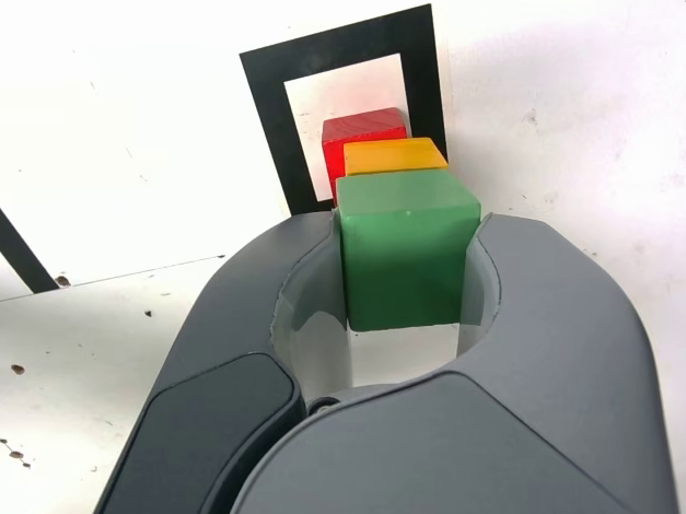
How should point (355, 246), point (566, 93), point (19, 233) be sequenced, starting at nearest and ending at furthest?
point (355, 246)
point (566, 93)
point (19, 233)

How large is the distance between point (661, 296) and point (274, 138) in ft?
0.950

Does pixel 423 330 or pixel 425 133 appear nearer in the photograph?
pixel 425 133

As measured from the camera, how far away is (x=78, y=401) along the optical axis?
34.9cm

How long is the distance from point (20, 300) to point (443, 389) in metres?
0.332

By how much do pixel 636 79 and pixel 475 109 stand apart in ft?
0.279

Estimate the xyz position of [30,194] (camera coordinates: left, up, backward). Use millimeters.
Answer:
(187, 38, -251)

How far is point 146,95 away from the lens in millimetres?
224

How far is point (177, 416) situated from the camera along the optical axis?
0.218 ft

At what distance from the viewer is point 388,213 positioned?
11.1 cm

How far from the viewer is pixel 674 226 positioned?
0.896ft

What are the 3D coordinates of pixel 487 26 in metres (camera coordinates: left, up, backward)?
(-0.072, 0.114, -0.210)

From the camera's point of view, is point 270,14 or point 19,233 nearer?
point 270,14

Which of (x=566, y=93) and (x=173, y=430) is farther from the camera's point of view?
(x=566, y=93)

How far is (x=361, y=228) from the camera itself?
11.2 cm

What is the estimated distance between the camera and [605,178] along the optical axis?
25.5cm

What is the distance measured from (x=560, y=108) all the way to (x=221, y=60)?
18.3cm

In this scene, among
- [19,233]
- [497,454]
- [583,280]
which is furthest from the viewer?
[19,233]

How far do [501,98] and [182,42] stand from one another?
0.168 m

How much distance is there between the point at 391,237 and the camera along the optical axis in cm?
11.3

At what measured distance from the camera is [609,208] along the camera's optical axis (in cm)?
26.5

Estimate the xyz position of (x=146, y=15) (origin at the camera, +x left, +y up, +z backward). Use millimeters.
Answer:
(95, 117, -204)

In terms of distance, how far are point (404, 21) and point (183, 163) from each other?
5.56 inches
